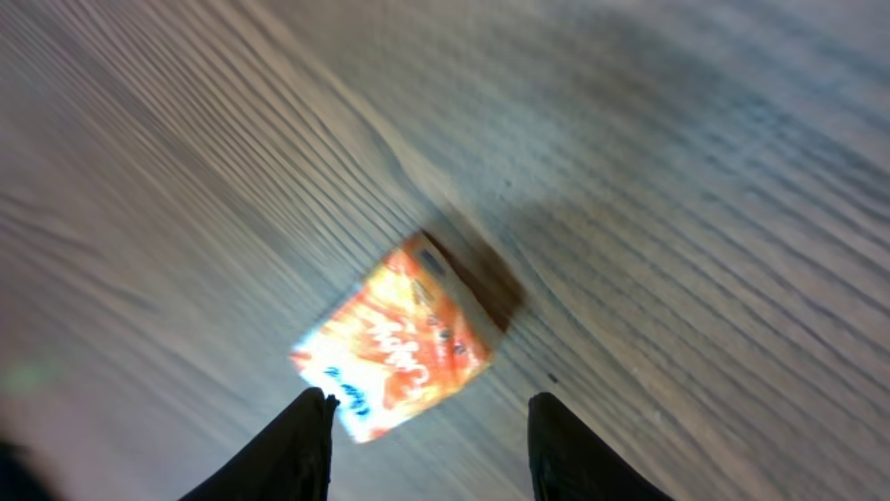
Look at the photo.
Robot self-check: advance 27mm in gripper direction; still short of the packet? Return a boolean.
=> True
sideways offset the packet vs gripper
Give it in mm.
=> 18mm to the left.
